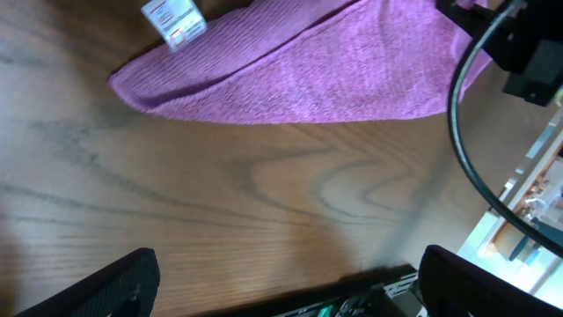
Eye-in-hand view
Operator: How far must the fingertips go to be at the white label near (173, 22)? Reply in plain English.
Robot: My estimate: 11.1 cm.
